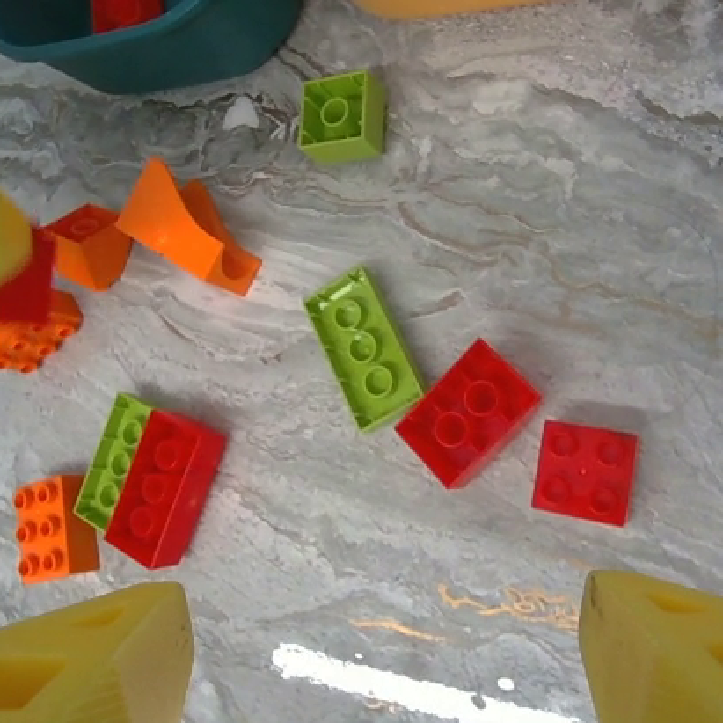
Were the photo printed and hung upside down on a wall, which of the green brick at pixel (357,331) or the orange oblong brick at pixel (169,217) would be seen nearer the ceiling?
the green brick
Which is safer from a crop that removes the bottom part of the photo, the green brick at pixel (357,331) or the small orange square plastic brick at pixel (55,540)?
the green brick
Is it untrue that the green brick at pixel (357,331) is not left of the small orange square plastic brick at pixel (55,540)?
no
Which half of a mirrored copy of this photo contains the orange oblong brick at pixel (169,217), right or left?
right
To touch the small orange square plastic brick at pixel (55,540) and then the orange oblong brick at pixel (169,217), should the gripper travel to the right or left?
right
